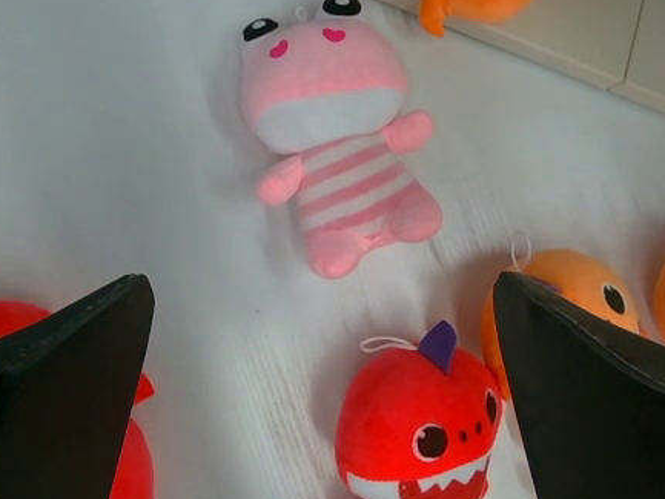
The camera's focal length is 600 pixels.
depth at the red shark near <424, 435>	38.6 cm
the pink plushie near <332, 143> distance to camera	41.0 cm
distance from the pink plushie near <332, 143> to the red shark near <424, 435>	20.0 cm
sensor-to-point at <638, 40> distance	50.3 cm
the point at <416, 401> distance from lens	39.0 cm
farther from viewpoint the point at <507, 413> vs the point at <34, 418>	The point at <507, 413>
